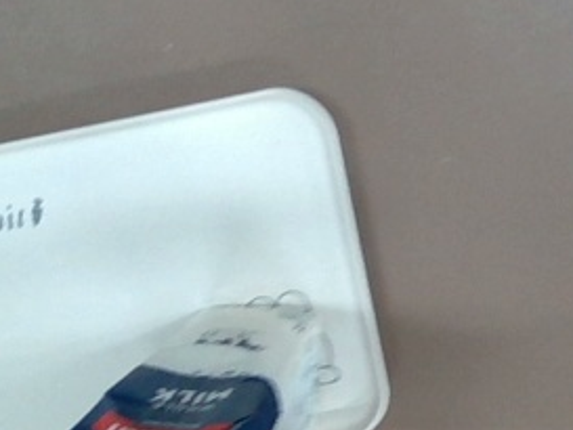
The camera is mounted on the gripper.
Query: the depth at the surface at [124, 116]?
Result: 0.489m.
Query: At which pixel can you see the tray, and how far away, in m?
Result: [116, 261], 0.502m
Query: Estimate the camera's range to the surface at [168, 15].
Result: 0.472m.
